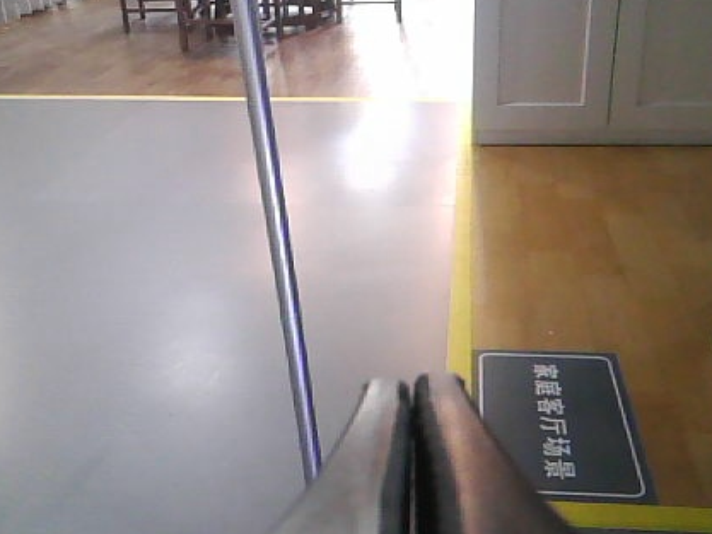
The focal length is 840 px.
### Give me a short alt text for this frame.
A shiny pole stands over a grey floor area edged with yellow tape, with a dark sign and pale cabinets to the right.

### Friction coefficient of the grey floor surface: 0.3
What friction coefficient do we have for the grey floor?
0.3

### Can you see whether the floor sign at <566, 423> or the surface at <484, 135> is farther from the camera?
the surface at <484, 135>

### Please tell me the depth of the surface at <388, 234> as seen from the camera. [meters] Roughly is fine.
2.3 meters

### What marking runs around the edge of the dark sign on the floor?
a thin white border line

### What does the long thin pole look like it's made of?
shiny metal

